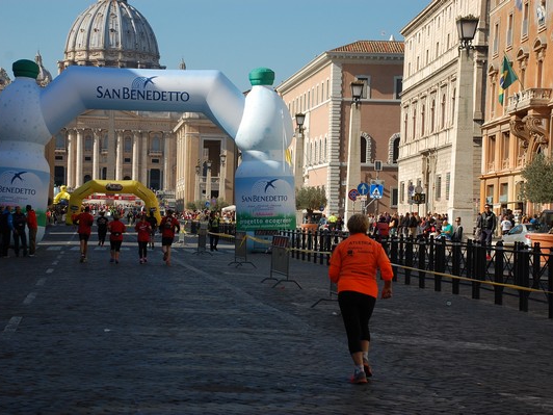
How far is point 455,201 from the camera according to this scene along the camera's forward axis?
90.7 ft

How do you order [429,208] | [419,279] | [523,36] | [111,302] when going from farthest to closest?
[429,208] > [523,36] > [419,279] > [111,302]

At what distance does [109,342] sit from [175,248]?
113 ft

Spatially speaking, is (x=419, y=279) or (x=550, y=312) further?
(x=419, y=279)

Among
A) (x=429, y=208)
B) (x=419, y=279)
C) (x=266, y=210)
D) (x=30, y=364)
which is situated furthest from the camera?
(x=429, y=208)

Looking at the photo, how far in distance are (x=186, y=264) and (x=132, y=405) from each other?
22.4 m

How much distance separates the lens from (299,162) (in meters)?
67.1

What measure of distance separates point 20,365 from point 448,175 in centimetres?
5327

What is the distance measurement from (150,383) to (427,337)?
501 centimetres

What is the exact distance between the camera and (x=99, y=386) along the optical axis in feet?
29.7

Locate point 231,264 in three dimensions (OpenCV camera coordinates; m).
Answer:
(-1.15, 1.46, 31.51)

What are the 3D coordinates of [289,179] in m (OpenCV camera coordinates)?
(0.43, -0.92, 40.54)

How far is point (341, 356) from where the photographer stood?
1137 cm

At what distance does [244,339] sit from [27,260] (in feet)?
63.9

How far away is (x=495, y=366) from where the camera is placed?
36.4ft

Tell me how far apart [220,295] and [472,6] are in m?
43.1

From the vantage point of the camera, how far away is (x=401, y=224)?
51.3m

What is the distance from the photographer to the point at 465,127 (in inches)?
1076

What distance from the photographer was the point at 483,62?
59165 mm

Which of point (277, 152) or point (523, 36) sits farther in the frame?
point (523, 36)

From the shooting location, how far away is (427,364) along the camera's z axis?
11045mm

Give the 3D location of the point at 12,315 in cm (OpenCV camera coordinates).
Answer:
(-311, 128, 1459)
